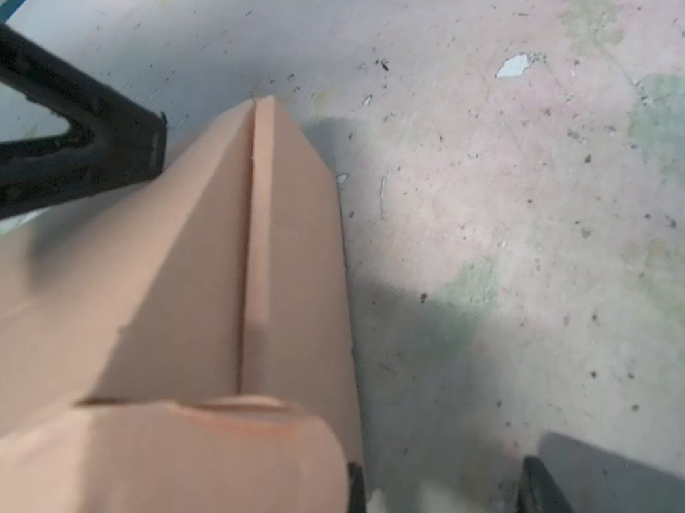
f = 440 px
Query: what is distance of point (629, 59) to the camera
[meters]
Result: 0.124 meters
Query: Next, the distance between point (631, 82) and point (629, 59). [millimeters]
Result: 9 millimeters
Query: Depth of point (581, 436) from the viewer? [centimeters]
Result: 9.3 centimeters
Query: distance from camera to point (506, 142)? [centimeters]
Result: 13.7 centimeters
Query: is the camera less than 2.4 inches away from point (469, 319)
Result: nope
